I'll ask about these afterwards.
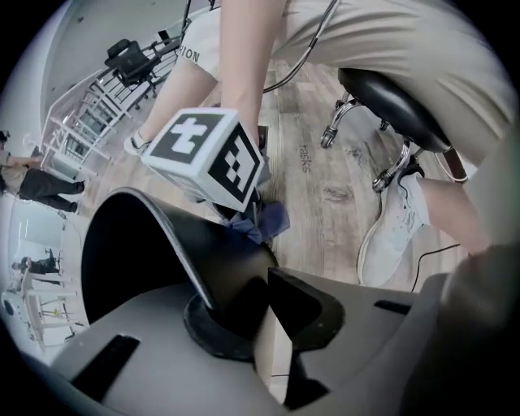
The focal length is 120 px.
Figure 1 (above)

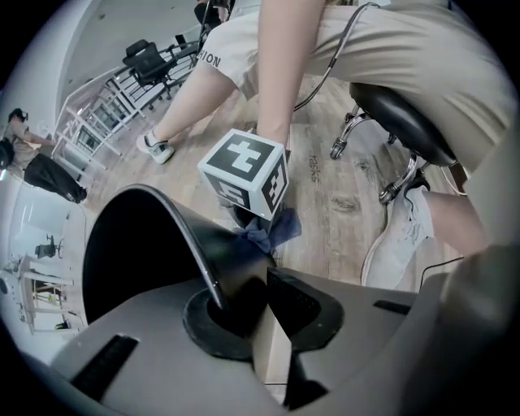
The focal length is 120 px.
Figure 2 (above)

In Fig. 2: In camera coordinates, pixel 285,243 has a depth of 275mm.
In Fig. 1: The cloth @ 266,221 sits 251mm from the camera.
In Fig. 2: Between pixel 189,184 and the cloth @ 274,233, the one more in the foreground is the cloth @ 274,233.
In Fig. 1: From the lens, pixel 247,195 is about 119mm away.
